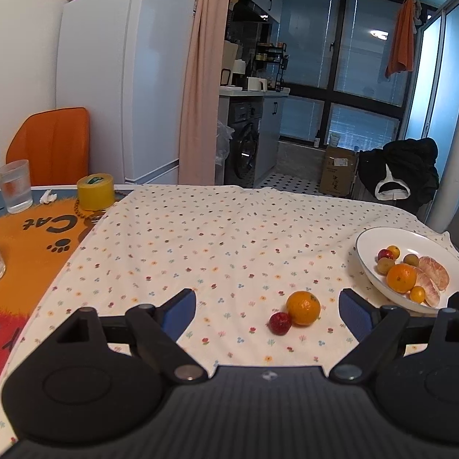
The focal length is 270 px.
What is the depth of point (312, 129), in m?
2.761
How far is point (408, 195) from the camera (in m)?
1.186
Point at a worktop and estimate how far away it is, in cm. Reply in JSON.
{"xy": [206, 247], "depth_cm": 39.4}
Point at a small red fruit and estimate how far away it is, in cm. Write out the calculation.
Pixel: (280, 323)
Edges: (269, 318), (290, 328)
Size in pixels = √((290 - 269)² + (328 - 318)²) = 23 px
True size ≈ 2.4 cm
Distance = focal length · true size / size in pixels = 270 · 2.4 / 23 = 28.2 cm
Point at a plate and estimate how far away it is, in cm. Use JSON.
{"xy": [370, 236], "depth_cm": 42.7}
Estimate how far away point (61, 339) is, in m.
0.065
